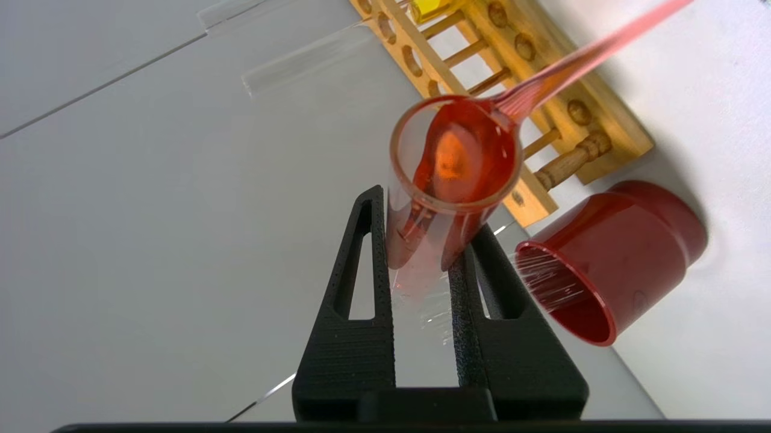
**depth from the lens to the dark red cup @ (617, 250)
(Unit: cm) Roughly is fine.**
Around 23 cm.

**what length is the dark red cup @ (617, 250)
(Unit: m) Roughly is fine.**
Around 0.11 m.

